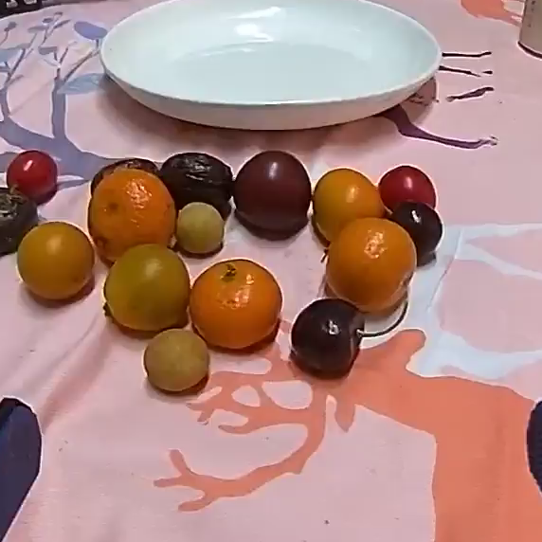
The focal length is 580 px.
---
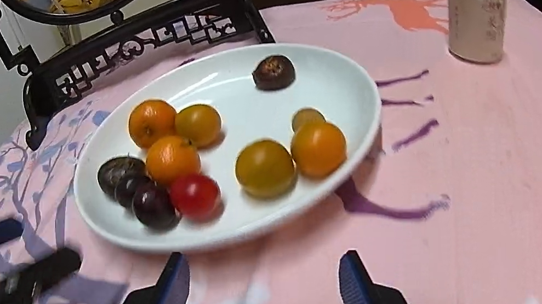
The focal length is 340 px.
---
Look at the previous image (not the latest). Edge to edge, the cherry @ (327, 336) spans 2.7cm.
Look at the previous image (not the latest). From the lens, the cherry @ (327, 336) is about 22.2cm away.
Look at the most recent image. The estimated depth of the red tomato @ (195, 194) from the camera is 20.7cm.
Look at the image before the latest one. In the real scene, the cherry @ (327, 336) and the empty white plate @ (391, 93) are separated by 18.8cm, point to point.
